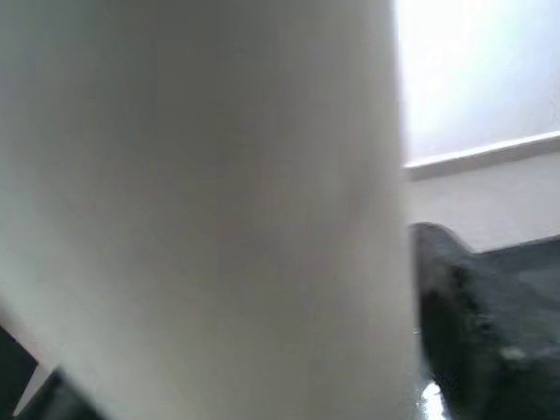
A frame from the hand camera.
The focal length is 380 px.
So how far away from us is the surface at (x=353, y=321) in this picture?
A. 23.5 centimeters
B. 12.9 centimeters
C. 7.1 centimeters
C
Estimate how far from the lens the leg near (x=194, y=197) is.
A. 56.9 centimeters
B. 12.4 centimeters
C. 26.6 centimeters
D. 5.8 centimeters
D
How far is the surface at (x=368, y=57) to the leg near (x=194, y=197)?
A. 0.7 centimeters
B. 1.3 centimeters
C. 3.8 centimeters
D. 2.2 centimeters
C
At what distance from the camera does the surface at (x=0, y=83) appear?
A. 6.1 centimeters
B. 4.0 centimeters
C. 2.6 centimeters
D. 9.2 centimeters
A
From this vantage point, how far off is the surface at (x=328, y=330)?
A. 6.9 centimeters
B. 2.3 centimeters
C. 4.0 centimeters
A
